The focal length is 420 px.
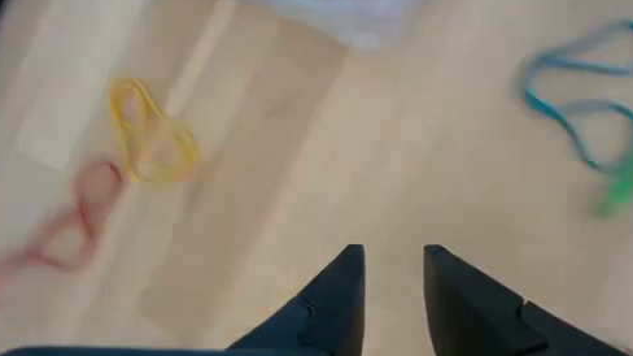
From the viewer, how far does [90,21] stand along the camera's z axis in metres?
0.297

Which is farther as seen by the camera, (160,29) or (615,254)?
(160,29)

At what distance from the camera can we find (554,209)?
0.225 m

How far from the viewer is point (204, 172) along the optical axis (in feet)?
0.887

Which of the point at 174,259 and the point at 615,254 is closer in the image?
the point at 615,254

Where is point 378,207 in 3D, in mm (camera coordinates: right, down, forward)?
(36, 17, 245)

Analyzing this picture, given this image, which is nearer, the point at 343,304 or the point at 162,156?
the point at 343,304

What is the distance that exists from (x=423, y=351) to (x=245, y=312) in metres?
0.108

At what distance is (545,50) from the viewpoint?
23.3 centimetres

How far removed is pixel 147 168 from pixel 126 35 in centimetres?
9.1

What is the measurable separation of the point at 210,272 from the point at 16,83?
19.4cm

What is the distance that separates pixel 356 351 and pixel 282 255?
0.174 metres

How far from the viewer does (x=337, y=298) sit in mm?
73

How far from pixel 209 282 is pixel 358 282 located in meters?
0.203

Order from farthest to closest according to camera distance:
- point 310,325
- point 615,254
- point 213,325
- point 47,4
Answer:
point 47,4, point 213,325, point 615,254, point 310,325

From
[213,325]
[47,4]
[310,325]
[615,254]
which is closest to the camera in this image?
[310,325]

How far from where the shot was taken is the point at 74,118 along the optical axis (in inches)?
11.55

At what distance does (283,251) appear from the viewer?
0.255m

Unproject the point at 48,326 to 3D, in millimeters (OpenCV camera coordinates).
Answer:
(-178, 99, 285)

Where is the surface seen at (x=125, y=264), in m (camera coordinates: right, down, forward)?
(-0.123, 0.056, 0.277)

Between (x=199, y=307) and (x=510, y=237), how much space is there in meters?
0.191

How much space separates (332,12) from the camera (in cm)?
25.5

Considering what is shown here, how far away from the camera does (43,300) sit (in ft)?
0.943
